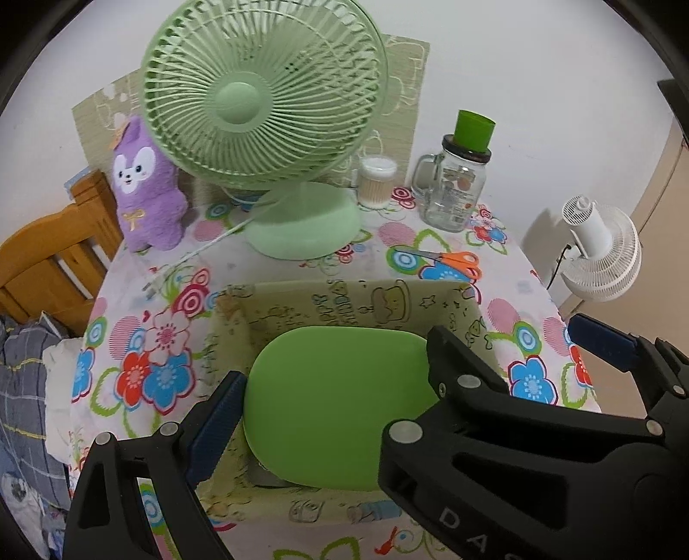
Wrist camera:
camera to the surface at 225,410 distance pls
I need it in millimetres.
87 mm
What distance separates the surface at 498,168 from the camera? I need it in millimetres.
458 mm
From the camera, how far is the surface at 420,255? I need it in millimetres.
353 mm
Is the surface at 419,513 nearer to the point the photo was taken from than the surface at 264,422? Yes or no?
Yes
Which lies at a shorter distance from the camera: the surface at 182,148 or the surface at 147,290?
The surface at 182,148
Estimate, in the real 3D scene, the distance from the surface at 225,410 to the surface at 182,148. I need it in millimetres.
220 mm
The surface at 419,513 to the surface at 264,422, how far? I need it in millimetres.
72 mm
